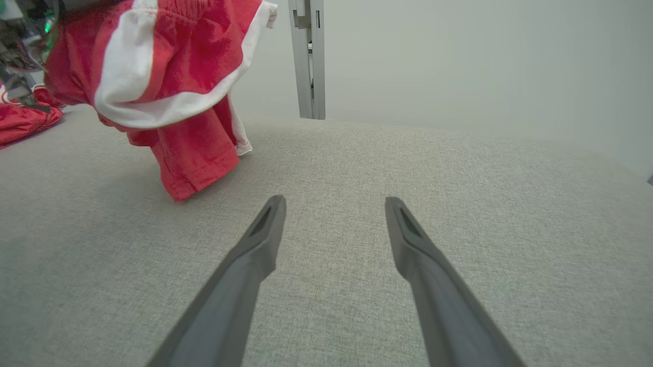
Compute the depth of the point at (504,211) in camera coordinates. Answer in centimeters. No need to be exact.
Roughly 23 cm.
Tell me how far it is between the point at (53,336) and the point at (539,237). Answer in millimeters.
Roughly 366 mm.
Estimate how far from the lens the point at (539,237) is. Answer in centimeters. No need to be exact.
Roughly 21 cm.
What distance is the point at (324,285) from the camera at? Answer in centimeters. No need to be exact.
Roughly 17 cm.
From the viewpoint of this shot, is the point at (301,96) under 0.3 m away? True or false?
False.
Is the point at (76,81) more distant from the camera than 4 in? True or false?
True.
